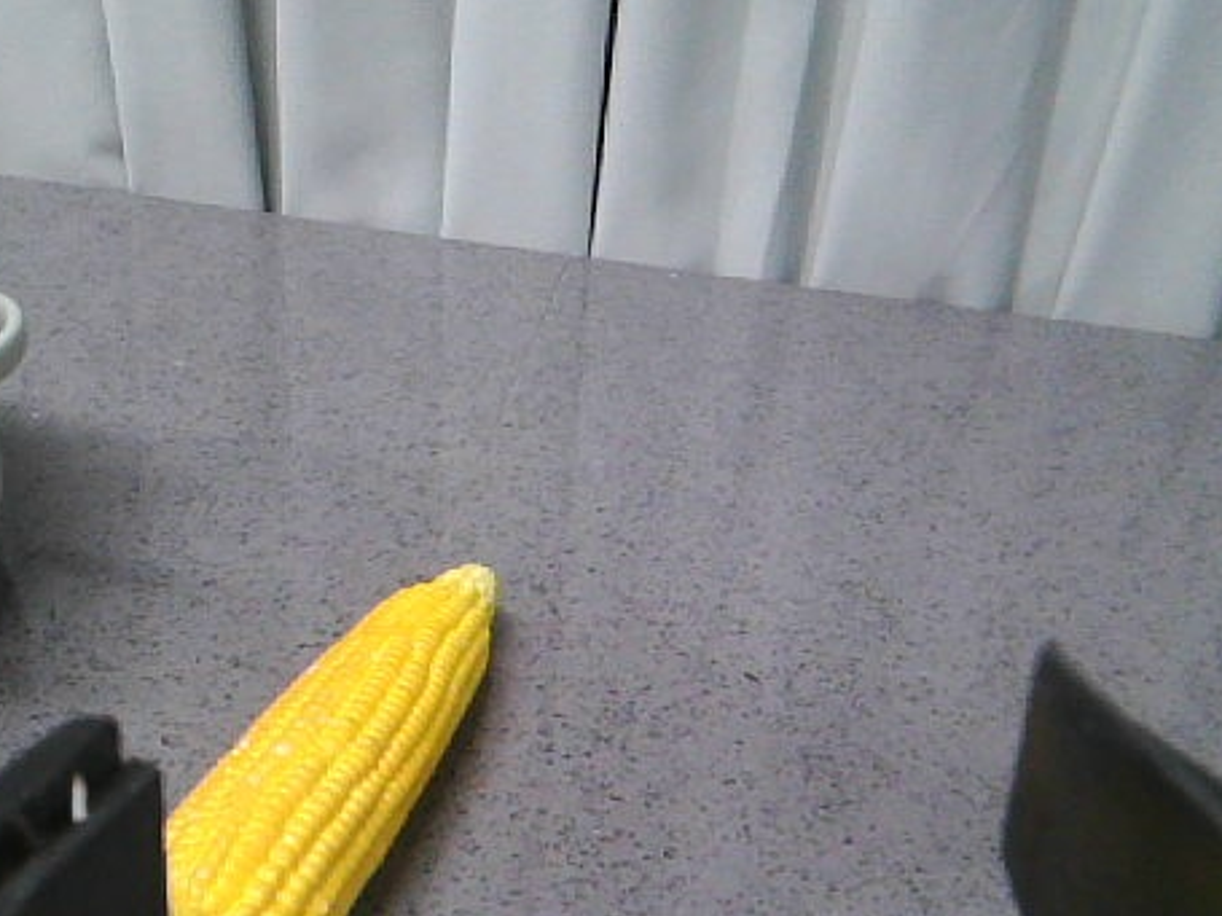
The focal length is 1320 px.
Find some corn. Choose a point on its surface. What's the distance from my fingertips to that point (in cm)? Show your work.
Where the fingertips would meet: at (586, 802), depth: about 11.7 cm
Corn: at (296, 817), depth: about 33.1 cm
Forward = object depth - fingertip depth = 33.1 - 11.7 = 21.4 cm
Right of the fingertips: about -6.7 cm
Down from the fingertips: about 6.2 cm
Distance = sqrt(forward^2 + right^2 + down^2) = sqrt(21.4^2 + (-6.7)^2 + 6.2^2) = 23.3 cm
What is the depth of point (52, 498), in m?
0.523
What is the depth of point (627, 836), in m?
0.393
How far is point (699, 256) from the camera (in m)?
0.773
